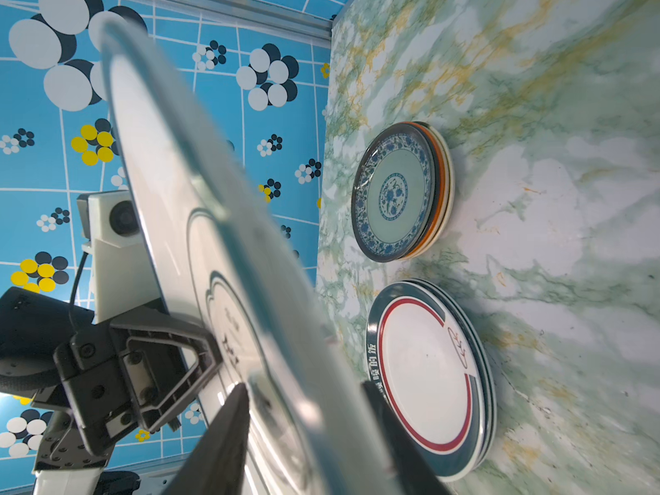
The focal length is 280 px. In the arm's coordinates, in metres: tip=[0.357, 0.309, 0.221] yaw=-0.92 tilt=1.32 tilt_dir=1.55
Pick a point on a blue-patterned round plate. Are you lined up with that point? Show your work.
Blue-patterned round plate: at (395, 177)
Where the gripper would land if it went straight down: (643, 359)
Offset right in the picture ≈ -0.158 m
Offset up in the picture ≈ 0.158 m
Picture right, in the arm's axes = (cos(yaw), sin(yaw)) = (cos(-0.92), sin(-0.92)) = (0.606, -0.796)
Picture up, in the arm's axes = (-sin(yaw), cos(yaw)) = (0.796, 0.606)
Move = offset right × picture right + offset up × picture up = -0.158 × (0.606, -0.796) + 0.158 × (0.796, 0.606) = (0.030, 0.222) m
Target = tip + move = (0.357, 0.309) + (0.030, 0.222) = (0.387, 0.531) m
Length of the move = √(0.030² + 0.222²) = 0.224 m
Lined up (within 0.02 m)? 0.224 ≥ 0.02, so no
